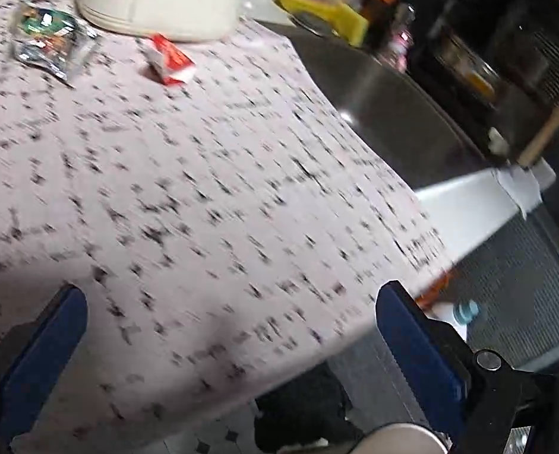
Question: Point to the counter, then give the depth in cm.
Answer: column 122, row 183, 24 centimetres

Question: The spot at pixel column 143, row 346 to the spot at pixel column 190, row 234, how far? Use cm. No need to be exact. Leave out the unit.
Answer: 8

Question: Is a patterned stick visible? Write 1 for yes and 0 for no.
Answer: 0

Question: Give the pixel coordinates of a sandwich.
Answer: Not in the image

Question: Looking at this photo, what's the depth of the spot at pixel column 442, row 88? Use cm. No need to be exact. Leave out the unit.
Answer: 63

